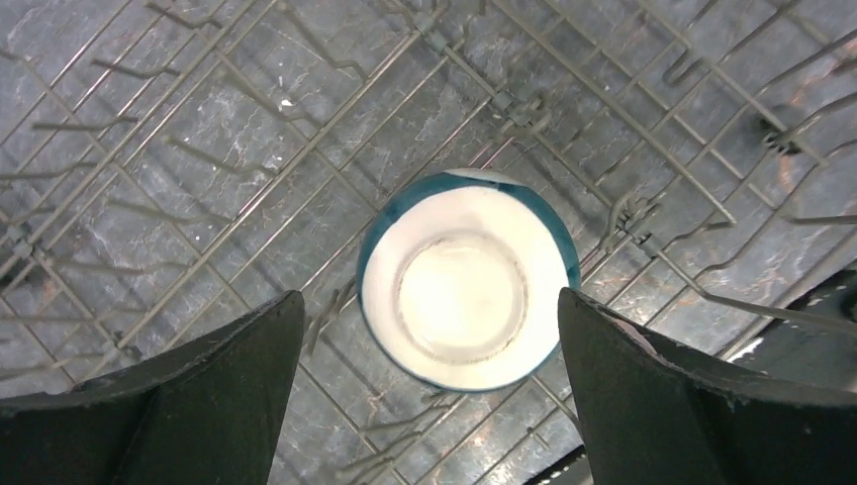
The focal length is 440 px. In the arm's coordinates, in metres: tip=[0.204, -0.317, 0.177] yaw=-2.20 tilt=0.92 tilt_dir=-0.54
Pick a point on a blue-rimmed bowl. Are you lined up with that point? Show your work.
Blue-rimmed bowl: pixel (468, 263)
Where the gripper would land if lowered straight down: (440, 290)
Offset right in the picture ≈ 0.012 m
Offset up in the picture ≈ 0.012 m
Picture right, in the arm's axes = (cos(yaw), sin(yaw)) = (cos(-2.20), sin(-2.20)) = (-0.589, -0.808)
Picture up, in the arm's axes = (-sin(yaw), cos(yaw)) = (0.808, -0.589)
Move = offset right · picture right + offset up · picture up = 0.012 · (-0.589, -0.808) + 0.012 · (0.808, -0.589) = (0.003, -0.017) m
Target = tip + move = (0.204, -0.317) + (0.003, -0.017) = (0.207, -0.334) m
Distance to move = √(0.003² + (-0.017)²) = 0.017 m
Lined up (within 0.02 m)? 0.017 < 0.02, so yes
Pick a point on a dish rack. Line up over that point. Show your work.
Dish rack: pixel (221, 125)
Where the gripper would land if lowered straight down: (440, 290)
Offset right in the picture ≈ -0.181 m
Offset up in the picture ≈ 0.117 m
Picture right, in the arm's axes = (cos(yaw), sin(yaw)) = (cos(-2.20), sin(-2.20)) = (-0.589, -0.808)
Picture up, in the arm's axes = (-sin(yaw), cos(yaw)) = (0.808, -0.589)
Move = offset right · picture right + offset up · picture up = -0.181 · (-0.589, -0.808) + 0.117 · (0.808, -0.589) = (0.201, 0.077) m
Target = tip + move = (0.204, -0.317) + (0.201, 0.077) = (0.405, -0.240) m
Distance to move = √(0.201² + 0.077²) = 0.215 m
Lined up before moving (within 0.02 m)? 0.215 ≥ 0.02, so no
